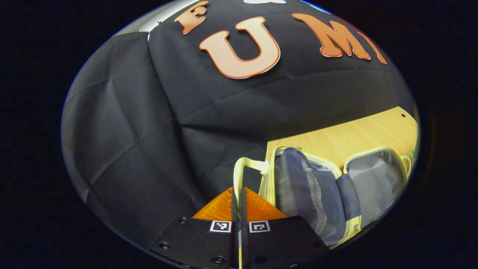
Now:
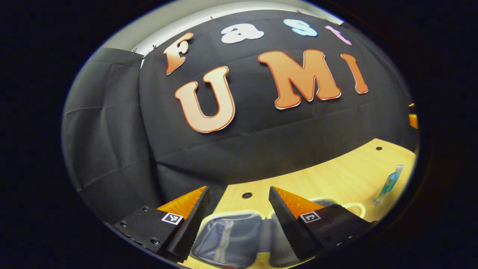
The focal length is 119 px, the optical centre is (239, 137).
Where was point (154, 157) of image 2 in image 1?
[177, 120]
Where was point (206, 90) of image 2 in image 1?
[240, 36]
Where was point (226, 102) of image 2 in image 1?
[268, 45]
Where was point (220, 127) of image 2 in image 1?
[264, 70]
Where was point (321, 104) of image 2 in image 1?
[358, 61]
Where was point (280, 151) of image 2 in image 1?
[330, 102]
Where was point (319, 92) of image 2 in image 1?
[354, 51]
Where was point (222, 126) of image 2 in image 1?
[266, 68]
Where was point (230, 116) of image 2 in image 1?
[275, 57]
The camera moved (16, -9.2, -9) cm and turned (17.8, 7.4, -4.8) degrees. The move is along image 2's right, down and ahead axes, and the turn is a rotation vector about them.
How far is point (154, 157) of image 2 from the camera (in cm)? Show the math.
In image 1: (177, 120)
Lens distortion: too large to triangulate
Depth ≈ 64.1 cm
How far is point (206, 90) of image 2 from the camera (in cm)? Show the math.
In image 1: (240, 36)
Lens distortion: too large to triangulate
Depth ≈ 51.9 cm
